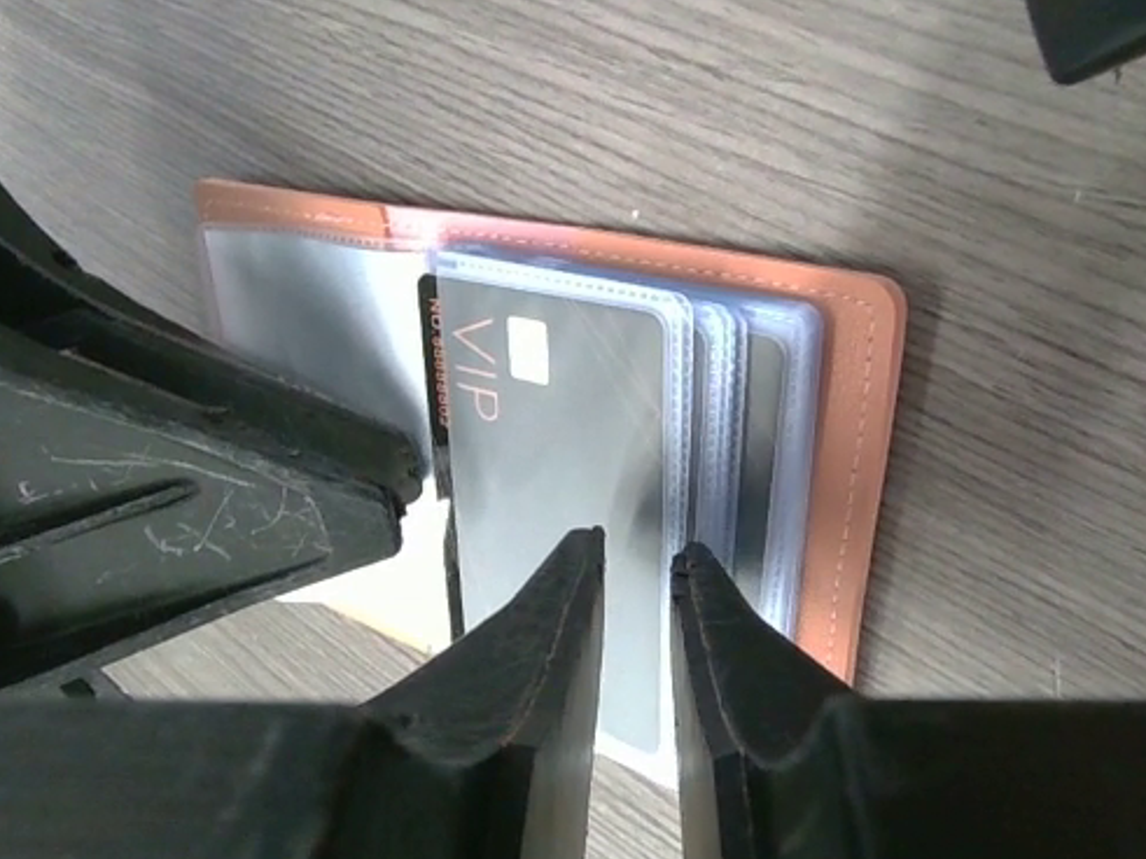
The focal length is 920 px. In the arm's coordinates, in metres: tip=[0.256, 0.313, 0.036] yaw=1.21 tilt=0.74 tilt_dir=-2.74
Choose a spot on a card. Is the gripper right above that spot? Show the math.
Card: pixel (565, 411)
Where the gripper would land: (695, 510)
Error right in the image ≈ -0.021 m
Error up in the image ≈ 0.018 m
Image right, in the arm's axes = (cos(yaw), sin(yaw)) = (cos(1.21), sin(1.21)) = (0.353, 0.936)
Image up, in the arm's axes = (-sin(yaw), cos(yaw)) = (-0.936, 0.353)
Move = error right * image right + error up * image up = -0.021 * (0.353, 0.936) + 0.018 * (-0.936, 0.353) = (-0.024, -0.013) m
Target = tip + move = (0.256, 0.313) + (-0.024, -0.013) = (0.232, 0.300) m
Distance to move = sqrt((-0.024)^2 + (-0.013)^2) = 0.027 m
Lined up (within 0.02 m)? 0.027 >= 0.02, so no
